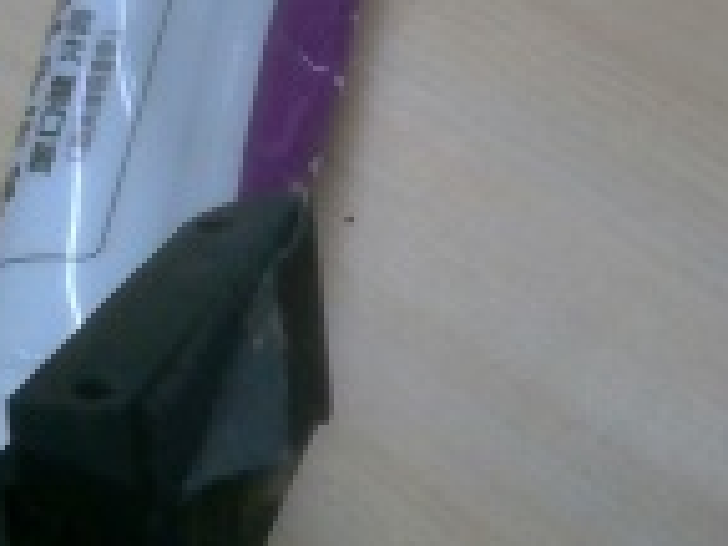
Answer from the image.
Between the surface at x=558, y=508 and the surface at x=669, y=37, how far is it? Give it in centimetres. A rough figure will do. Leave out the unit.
7
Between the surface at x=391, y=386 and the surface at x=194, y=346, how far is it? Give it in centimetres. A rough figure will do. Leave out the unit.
7
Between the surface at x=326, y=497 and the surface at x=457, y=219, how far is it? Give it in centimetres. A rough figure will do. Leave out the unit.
4
